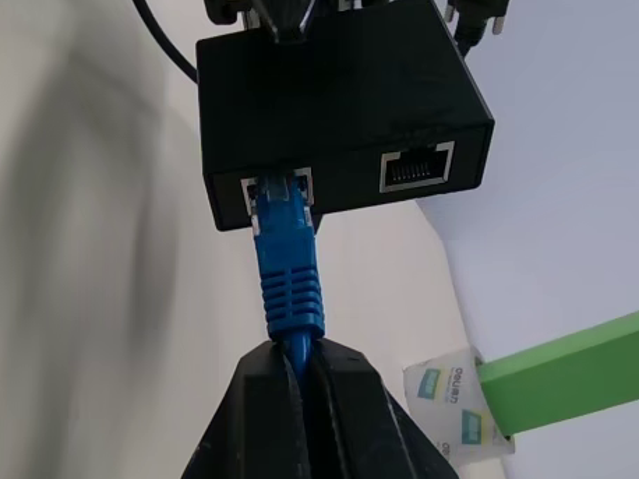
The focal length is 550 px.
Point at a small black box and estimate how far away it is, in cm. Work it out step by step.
Position in the image: (373, 105)
Edges: (201, 135), (474, 87)
Apparent span = sqrt((474 - 201)^2 + (135 - 87)^2) = 277 px
Physical span ≈ 6.3 cm
Distance from the camera = focal length * physical span / apparent span = 550 * 6.3 / 277 = 12.5 cm
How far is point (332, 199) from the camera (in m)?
0.132
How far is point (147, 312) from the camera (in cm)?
21.3
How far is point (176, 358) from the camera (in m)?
0.217
